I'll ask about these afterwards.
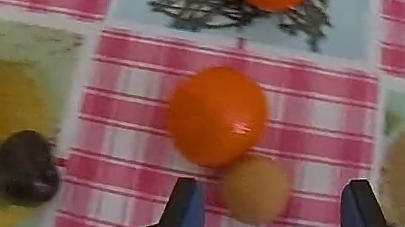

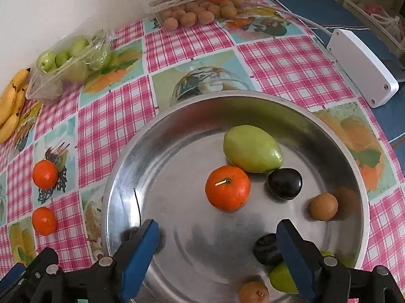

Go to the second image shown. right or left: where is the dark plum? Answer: right
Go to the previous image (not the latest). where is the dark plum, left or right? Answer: left
